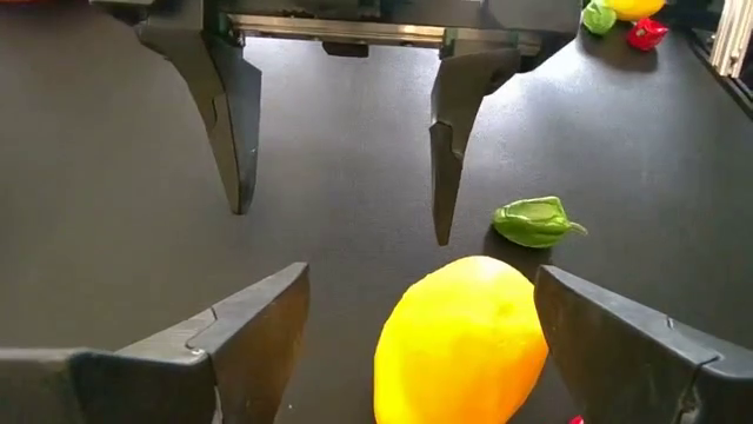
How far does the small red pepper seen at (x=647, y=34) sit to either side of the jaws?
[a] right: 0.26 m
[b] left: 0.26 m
[a]
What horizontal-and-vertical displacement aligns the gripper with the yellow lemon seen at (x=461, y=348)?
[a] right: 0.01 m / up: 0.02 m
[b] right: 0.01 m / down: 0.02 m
[b]
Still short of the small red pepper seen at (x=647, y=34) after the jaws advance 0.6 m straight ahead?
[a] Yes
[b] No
[b]
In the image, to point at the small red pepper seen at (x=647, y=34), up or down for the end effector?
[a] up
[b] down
[a]
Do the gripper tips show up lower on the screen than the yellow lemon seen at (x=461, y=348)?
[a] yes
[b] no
[b]
